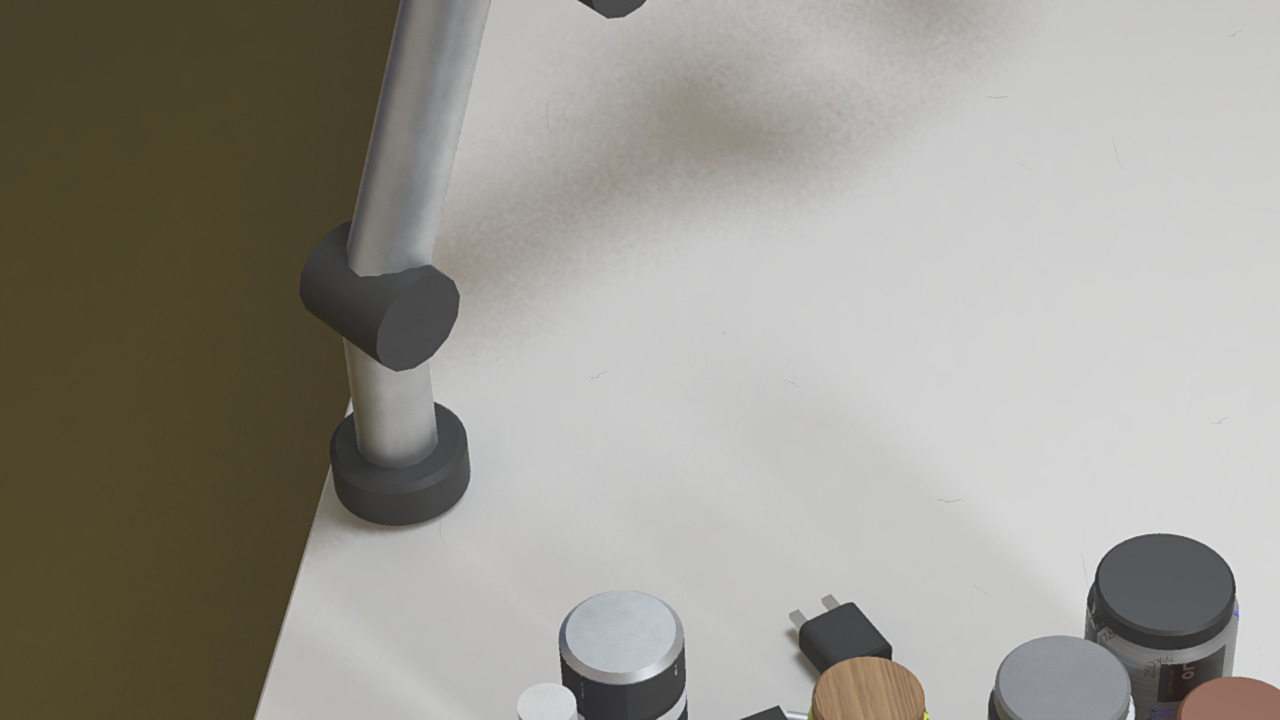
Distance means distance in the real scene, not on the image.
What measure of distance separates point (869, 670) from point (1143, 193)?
565 mm

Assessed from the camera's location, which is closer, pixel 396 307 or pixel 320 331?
pixel 396 307

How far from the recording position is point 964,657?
1922 millimetres

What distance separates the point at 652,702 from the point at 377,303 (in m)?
0.287

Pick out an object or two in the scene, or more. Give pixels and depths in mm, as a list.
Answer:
- charger [838,635]: 1906 mm

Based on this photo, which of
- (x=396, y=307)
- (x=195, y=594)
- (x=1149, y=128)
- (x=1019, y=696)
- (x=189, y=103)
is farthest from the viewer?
(x=189, y=103)

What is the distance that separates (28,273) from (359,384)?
146.6cm

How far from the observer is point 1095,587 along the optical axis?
5.767ft

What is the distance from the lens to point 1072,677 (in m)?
1.720

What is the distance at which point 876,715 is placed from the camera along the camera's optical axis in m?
1.732

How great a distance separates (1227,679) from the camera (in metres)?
1.718

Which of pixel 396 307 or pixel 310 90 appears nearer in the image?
pixel 396 307

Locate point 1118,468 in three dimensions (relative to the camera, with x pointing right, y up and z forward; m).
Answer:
(0.285, -0.065, 2.026)

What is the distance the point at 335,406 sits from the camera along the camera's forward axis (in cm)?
320.0

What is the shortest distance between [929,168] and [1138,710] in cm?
56.1

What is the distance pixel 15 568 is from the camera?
10.051ft

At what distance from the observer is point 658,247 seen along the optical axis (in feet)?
7.176

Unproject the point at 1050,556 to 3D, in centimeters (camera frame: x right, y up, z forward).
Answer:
(23.9, -11.4, 197.6)
